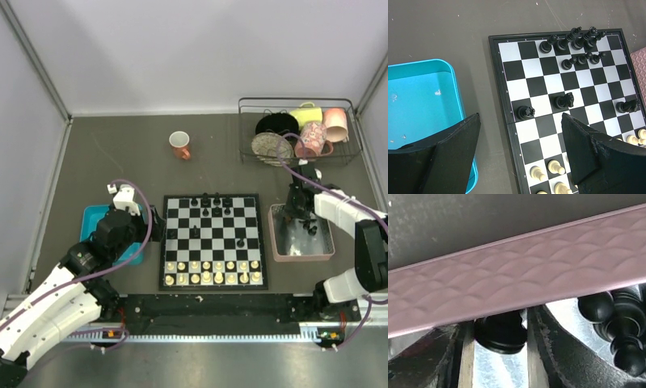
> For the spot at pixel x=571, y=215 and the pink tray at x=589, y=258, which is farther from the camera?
The spot at pixel x=571, y=215
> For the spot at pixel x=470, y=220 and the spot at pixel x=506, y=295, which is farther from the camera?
The spot at pixel x=470, y=220
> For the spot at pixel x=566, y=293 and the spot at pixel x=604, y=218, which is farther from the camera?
The spot at pixel x=604, y=218
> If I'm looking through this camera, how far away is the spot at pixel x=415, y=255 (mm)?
About 152 millimetres
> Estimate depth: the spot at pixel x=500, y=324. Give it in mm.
About 132 millimetres
